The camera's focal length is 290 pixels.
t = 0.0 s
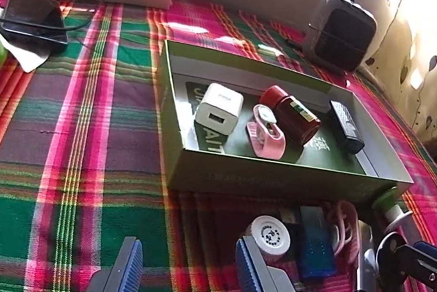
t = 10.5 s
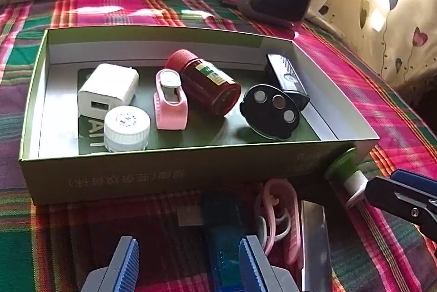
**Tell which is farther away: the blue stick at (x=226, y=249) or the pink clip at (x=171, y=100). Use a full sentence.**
Between the pink clip at (x=171, y=100) and the blue stick at (x=226, y=249), the one that lies farther from the camera is the pink clip.

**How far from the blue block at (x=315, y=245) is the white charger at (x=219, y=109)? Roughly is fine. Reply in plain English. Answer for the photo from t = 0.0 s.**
Straight-line distance, the white charger at (x=219, y=109) to the blue block at (x=315, y=245): 12cm.

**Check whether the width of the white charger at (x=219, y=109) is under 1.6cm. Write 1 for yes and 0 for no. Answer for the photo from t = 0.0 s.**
0

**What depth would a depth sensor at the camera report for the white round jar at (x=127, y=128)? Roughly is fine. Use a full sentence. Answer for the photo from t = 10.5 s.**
Judging by eye, the white round jar at (x=127, y=128) is 16cm from the camera.

